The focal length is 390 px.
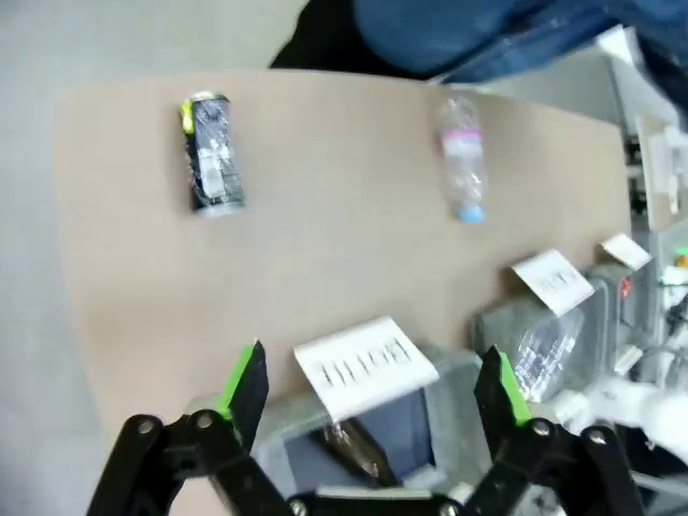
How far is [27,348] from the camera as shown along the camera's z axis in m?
0.856

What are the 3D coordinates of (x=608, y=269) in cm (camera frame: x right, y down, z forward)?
(55.7, 1.1, 69.0)

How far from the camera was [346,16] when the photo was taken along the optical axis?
0.486 metres

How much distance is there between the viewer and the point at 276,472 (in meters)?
0.342

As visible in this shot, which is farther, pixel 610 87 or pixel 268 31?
pixel 610 87

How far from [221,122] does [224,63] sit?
994 mm

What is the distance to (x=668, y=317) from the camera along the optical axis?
5.039ft

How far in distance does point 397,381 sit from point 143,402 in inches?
10.50

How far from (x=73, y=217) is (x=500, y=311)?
0.548 metres

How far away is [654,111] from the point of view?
7.670 ft

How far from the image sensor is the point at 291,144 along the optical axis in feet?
1.349

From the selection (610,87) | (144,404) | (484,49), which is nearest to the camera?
(144,404)

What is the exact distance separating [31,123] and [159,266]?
1030 mm

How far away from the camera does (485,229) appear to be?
0.561 metres

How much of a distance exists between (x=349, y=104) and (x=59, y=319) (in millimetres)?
1001

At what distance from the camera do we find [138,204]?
33.9cm

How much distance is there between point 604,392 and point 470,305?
625mm

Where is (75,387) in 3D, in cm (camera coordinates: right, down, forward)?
(-78.5, 36.2, 91.1)

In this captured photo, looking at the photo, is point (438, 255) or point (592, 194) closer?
point (438, 255)

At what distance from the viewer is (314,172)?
0.425 meters

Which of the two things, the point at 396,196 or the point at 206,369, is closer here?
the point at 206,369

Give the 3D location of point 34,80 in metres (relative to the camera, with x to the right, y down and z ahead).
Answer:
(-0.976, -0.580, 0.847)

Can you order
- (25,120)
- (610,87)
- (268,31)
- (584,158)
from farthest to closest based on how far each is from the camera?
(610,87) > (268,31) > (25,120) > (584,158)
